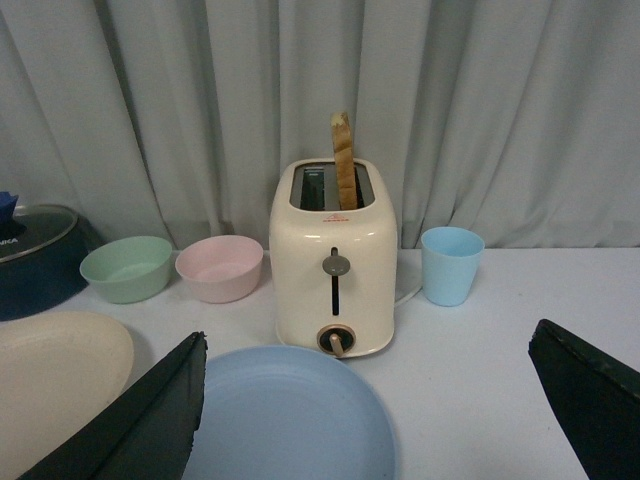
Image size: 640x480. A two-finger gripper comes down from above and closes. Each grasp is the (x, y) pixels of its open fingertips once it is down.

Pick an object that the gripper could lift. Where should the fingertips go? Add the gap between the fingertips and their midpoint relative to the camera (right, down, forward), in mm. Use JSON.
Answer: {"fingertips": [[171, 282], [199, 277]], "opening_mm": 37, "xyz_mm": [-182, 48, 538]}

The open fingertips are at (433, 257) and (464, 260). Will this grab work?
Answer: No

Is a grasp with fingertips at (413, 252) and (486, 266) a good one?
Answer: Yes

